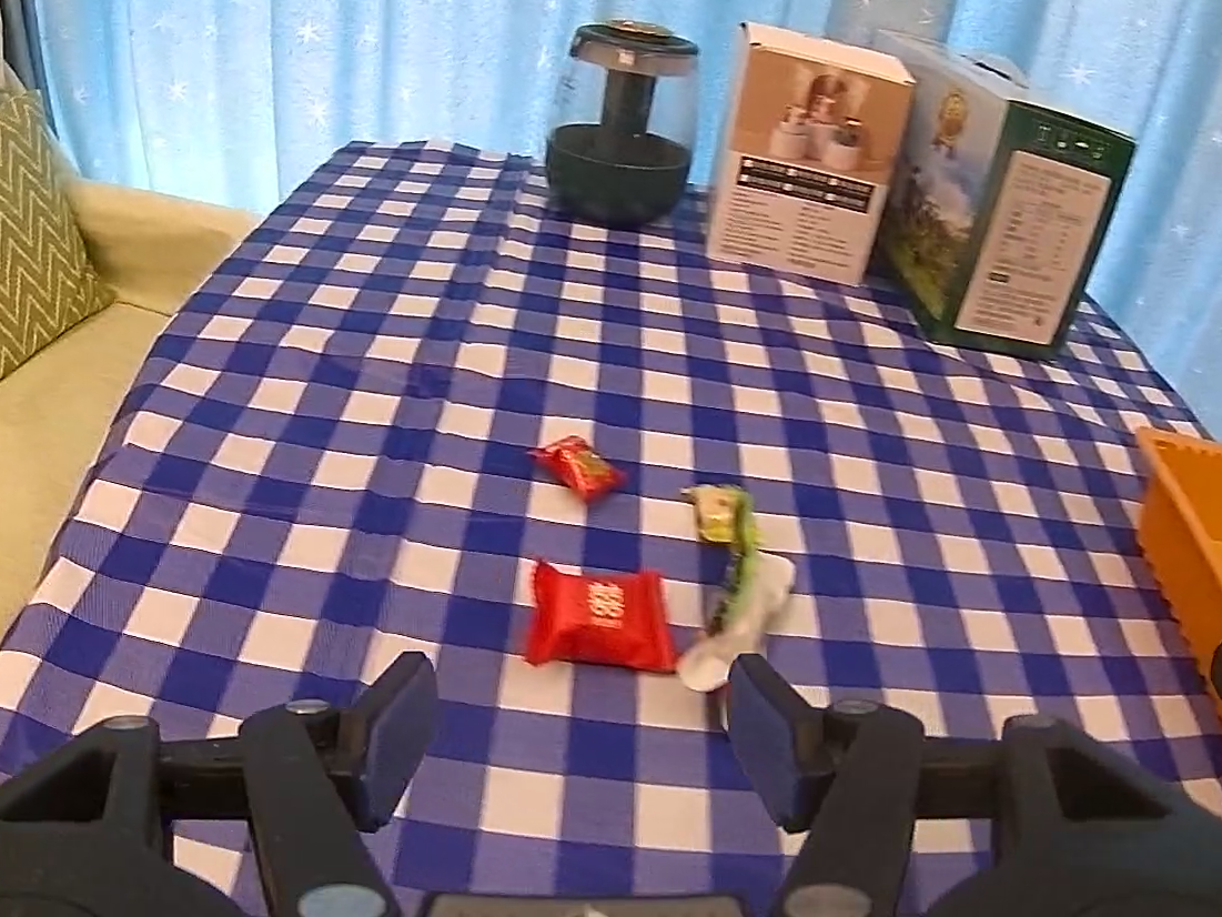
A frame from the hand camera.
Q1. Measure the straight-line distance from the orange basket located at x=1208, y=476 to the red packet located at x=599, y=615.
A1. 0.427 metres.

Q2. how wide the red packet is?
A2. 0.038 metres.

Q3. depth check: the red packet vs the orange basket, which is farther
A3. The orange basket.

